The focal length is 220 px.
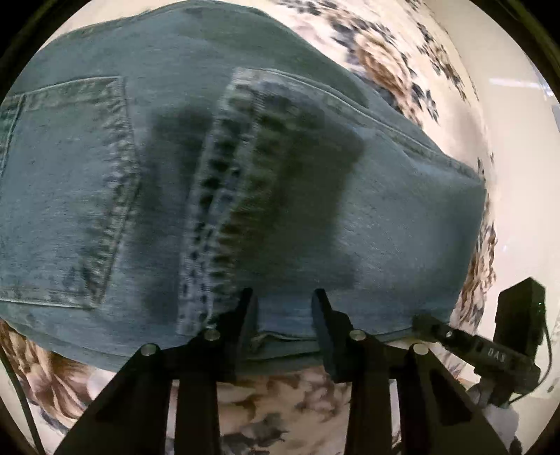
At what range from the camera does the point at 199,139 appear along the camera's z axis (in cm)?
9.4

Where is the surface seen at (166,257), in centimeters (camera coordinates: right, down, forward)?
(-5.7, 1.0, 9.7)

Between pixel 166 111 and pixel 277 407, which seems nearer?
pixel 166 111

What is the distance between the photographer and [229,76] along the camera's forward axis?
0.090 m

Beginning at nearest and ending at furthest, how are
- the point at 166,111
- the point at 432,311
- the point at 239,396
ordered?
the point at 166,111, the point at 239,396, the point at 432,311

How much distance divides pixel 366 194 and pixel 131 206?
13.9 cm

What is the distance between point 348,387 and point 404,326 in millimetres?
79

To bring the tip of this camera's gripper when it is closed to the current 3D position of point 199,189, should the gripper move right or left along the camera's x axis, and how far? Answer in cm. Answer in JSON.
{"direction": "left", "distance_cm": 3.9}

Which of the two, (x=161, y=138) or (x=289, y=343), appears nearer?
(x=161, y=138)

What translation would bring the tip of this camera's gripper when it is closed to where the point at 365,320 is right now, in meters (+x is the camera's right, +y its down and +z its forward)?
(0.067, 0.031, 0.021)

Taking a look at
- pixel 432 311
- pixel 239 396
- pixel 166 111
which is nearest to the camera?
pixel 166 111

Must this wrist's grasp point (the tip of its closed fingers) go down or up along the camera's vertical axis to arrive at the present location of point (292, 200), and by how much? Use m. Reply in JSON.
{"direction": "up", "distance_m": 0.054}

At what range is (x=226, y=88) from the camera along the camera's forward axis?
0.297ft

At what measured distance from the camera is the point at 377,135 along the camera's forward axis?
0.417 ft

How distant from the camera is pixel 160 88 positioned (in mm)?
81

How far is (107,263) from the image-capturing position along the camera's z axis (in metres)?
0.083

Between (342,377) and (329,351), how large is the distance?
14 millimetres

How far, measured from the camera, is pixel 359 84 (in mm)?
124

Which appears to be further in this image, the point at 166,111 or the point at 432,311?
the point at 432,311

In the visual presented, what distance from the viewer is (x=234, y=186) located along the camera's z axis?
9.7cm

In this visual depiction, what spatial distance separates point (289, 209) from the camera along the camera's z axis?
11.5 centimetres

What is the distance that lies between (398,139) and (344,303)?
0.432ft

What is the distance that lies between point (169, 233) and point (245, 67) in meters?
0.100

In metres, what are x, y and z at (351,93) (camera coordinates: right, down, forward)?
(0.049, -0.100, 0.120)

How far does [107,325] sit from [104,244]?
0.046 metres

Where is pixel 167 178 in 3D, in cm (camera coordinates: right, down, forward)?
(-5.6, -2.9, 9.4)

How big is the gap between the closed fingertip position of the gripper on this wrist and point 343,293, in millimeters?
45
